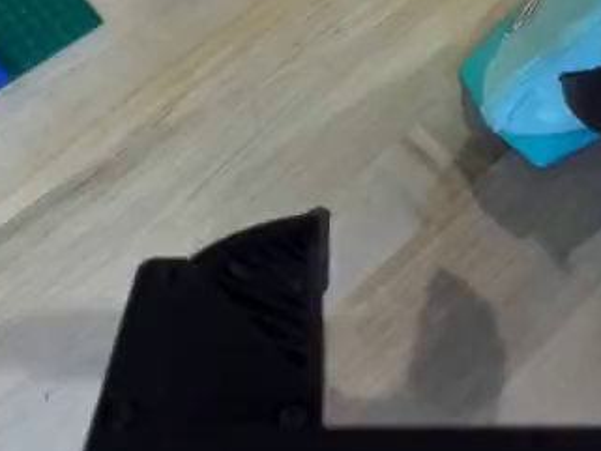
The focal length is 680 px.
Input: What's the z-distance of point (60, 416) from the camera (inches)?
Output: 12.8 in
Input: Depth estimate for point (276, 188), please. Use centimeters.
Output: 36.4 cm
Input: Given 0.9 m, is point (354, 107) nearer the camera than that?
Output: Yep
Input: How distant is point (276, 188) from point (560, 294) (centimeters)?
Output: 16.8 cm
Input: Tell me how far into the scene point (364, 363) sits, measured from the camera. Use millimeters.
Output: 351 mm
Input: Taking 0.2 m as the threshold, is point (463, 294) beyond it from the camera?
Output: Yep
